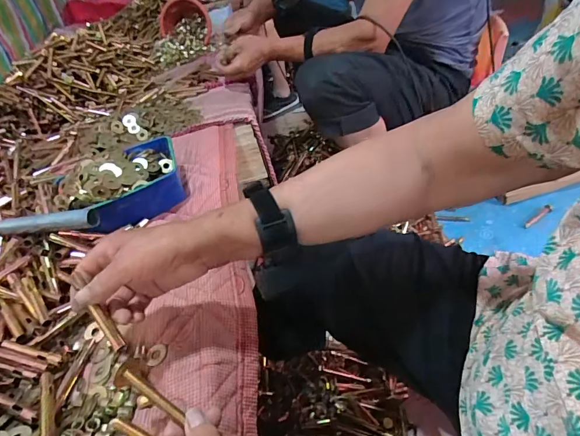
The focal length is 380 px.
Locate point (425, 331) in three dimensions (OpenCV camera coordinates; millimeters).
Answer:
(168, 141, 470)

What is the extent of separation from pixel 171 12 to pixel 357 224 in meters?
1.24

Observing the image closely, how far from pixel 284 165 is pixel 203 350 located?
0.90 meters

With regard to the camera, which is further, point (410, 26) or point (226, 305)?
point (410, 26)

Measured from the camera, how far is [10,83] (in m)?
0.93

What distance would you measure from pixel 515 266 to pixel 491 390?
0.604ft

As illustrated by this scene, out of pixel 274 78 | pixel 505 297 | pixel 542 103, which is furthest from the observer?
pixel 274 78

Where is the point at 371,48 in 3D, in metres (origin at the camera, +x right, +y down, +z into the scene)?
(0.179, -0.371, 0.829)

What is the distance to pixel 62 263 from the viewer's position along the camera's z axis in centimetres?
49.4

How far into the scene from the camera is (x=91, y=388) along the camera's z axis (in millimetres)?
394

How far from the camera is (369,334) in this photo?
1.650 feet

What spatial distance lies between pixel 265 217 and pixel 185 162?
393mm

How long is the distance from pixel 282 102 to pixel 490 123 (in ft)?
5.49

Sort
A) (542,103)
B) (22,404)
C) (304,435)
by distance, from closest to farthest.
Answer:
1. (542,103)
2. (22,404)
3. (304,435)

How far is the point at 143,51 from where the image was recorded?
118.4cm

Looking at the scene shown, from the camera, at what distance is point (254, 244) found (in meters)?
0.37

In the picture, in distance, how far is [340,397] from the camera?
68.9cm

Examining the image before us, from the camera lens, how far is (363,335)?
507 mm

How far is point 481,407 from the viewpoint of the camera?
331 millimetres

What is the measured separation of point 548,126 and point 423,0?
759 mm

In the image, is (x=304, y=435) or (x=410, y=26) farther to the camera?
(x=410, y=26)

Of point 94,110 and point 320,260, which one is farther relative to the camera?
point 94,110

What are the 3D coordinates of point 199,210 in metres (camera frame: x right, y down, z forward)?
(-0.140, -0.011, 0.581)
